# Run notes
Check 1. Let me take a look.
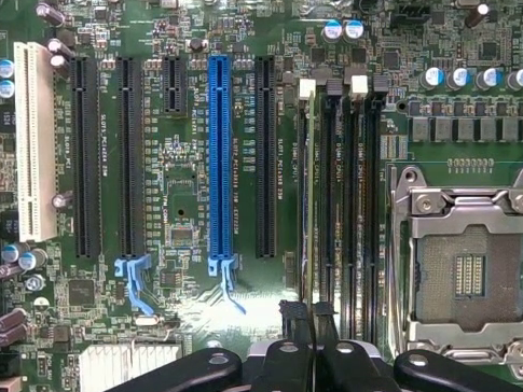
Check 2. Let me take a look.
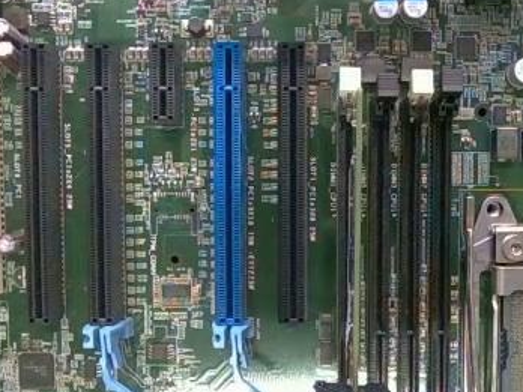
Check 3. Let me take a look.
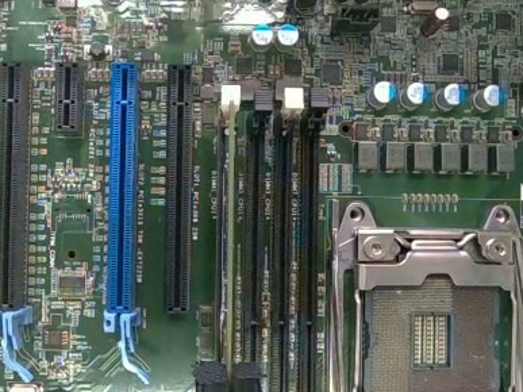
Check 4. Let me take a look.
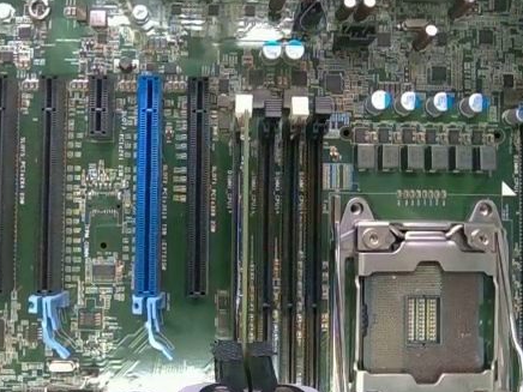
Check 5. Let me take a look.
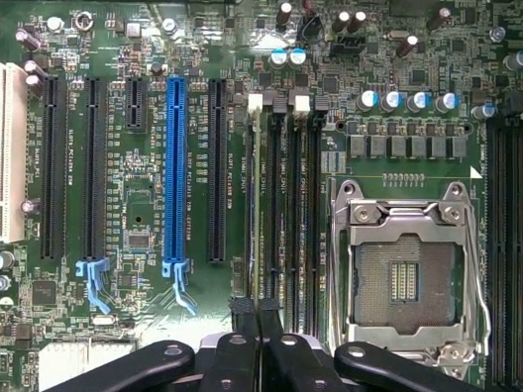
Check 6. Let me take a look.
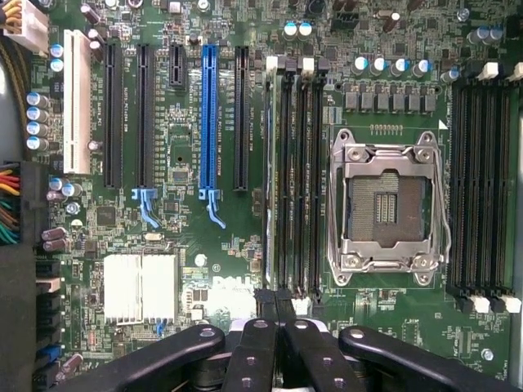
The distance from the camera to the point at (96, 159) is 20.7 cm.
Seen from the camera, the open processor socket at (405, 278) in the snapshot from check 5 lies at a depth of 20.3 cm.
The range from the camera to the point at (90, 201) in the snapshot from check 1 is 19.8 cm.
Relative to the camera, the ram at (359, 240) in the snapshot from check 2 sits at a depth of 18.8 cm.
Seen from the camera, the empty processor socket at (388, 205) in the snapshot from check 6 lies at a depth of 21.2 cm.
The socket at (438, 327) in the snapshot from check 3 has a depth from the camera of 20.5 cm.
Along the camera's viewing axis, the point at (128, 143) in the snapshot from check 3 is 19.1 cm out.
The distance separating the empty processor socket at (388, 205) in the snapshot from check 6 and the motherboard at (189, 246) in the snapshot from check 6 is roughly 13.4 cm.
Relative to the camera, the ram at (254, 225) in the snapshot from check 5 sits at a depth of 19.8 cm.
